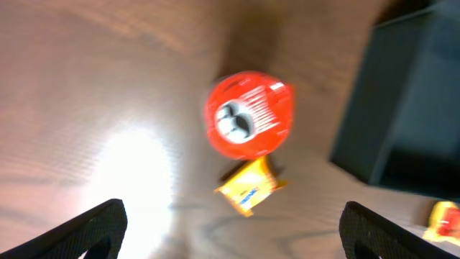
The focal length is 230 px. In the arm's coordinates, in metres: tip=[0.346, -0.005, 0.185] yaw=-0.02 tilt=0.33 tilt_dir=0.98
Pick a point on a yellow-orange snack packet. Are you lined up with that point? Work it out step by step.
Yellow-orange snack packet: at (253, 183)
Where the gripper would land: (201, 128)
Error right in the image ≈ 0.059 m
Error up in the image ≈ -0.064 m
Image right, in the arm's axes = (cos(yaw), sin(yaw)) = (cos(-0.02), sin(-0.02)) = (1.000, -0.020)
Image up, in the arm's axes = (-sin(yaw), cos(yaw)) = (0.020, 1.000)
Move = error right · image right + error up · image up = 0.059 · (1.000, -0.020) + (-0.064) · (0.020, 1.000) = (0.058, -0.065) m
Goal = tip + move = (0.346, -0.005) + (0.058, -0.065) = (0.404, -0.070) m
Length of the move = √(0.058² + (-0.065)²) = 0.087 m
Lined up (within 0.02 m)? 0.087 ≥ 0.02, so no
